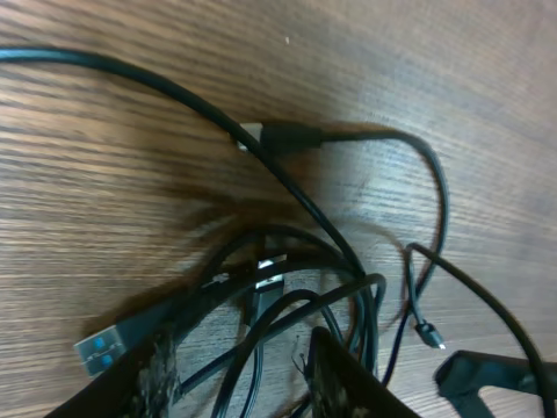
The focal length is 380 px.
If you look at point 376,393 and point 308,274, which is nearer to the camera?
point 376,393

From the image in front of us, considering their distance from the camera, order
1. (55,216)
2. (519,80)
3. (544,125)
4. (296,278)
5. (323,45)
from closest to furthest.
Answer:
(55,216), (323,45), (296,278), (519,80), (544,125)

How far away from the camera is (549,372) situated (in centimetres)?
13.8

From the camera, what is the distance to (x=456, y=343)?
0.879ft

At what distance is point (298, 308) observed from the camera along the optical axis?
16.1 centimetres

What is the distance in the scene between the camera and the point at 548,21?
17.8cm

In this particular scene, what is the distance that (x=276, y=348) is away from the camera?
0.168 meters

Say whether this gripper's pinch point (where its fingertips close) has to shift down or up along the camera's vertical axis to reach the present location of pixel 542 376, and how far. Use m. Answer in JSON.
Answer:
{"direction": "down", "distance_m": 0.023}

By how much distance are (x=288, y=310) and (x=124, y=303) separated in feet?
0.224

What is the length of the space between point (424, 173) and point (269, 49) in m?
0.097

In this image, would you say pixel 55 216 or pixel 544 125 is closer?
pixel 55 216

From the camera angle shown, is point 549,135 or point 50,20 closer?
point 50,20

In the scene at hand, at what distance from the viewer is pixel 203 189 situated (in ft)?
0.386

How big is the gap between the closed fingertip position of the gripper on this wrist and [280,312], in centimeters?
5.3

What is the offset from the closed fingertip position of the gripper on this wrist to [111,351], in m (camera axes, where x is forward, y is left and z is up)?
(0.019, 0.043, -0.011)

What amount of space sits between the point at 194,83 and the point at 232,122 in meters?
0.016

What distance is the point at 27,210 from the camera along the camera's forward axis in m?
0.092

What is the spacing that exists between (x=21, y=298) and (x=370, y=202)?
131 millimetres

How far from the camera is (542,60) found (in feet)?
0.616

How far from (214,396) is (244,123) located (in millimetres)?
116

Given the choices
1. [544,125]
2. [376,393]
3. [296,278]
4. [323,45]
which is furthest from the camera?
[544,125]

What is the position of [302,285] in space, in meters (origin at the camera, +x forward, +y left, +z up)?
(0.160, -0.010, -0.032)

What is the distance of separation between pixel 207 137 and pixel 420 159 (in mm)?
100

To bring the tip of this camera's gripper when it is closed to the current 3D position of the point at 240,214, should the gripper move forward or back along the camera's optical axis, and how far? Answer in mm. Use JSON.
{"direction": "forward", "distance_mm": 34}

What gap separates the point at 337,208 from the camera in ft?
0.501

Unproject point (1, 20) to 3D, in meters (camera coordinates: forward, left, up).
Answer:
(0.076, 0.060, 0.041)

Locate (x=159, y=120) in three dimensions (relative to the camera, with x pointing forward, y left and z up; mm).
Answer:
(102, 33, 25)
